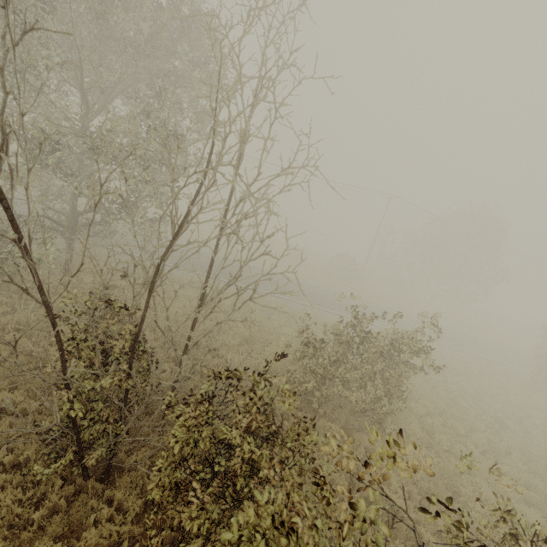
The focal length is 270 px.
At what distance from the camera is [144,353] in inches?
216

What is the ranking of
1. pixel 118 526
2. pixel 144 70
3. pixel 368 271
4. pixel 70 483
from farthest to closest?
pixel 368 271, pixel 144 70, pixel 70 483, pixel 118 526

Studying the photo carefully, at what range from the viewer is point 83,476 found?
585 centimetres

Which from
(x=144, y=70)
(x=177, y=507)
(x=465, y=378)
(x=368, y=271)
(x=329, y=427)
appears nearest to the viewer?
(x=177, y=507)

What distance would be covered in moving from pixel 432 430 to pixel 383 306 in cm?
1888

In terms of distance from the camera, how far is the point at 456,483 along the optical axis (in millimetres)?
9000

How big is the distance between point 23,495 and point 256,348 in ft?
28.7

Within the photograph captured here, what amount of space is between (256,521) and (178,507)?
101 inches

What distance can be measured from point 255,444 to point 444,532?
10.5 ft

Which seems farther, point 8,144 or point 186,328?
point 186,328

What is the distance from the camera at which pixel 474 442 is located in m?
11.8

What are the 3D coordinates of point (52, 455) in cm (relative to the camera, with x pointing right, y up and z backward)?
(-458, -377, -568)

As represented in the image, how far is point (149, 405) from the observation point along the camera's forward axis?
5.85m

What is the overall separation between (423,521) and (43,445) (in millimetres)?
9647

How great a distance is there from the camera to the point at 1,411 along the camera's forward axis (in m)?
6.97

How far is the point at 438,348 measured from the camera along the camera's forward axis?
22.2 meters

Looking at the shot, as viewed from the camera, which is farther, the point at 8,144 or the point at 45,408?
the point at 45,408

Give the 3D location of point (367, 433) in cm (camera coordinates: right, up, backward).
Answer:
(352, -602, -1028)

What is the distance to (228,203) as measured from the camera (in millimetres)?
6332

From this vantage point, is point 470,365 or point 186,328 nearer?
point 186,328

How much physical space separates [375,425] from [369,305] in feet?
61.2

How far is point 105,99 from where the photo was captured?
39.2 feet
